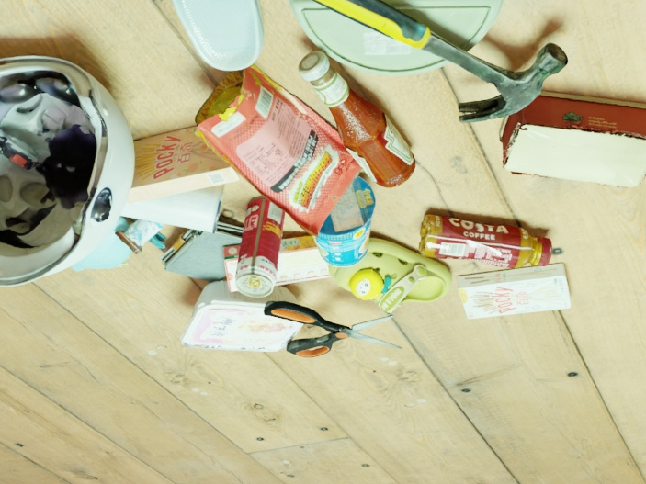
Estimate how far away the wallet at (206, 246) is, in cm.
121.2
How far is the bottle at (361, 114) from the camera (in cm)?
97.7
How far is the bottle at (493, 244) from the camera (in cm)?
114.2
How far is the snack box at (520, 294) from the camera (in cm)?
125.1
